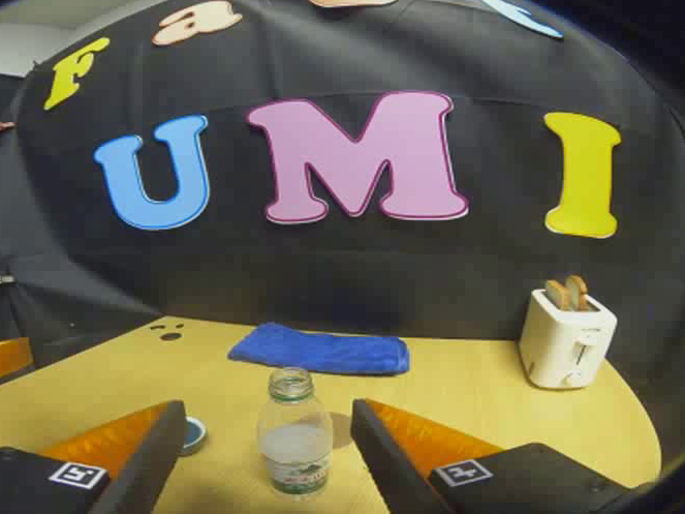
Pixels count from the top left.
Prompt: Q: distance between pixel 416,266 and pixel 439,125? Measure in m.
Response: 0.301

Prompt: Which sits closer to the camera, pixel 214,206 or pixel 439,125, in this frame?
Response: pixel 439,125

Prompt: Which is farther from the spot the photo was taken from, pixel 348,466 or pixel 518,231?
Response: pixel 518,231

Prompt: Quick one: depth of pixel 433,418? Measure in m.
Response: 0.451

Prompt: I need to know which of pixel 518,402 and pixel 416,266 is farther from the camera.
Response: pixel 416,266

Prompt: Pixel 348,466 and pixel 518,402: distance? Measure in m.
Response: 0.315

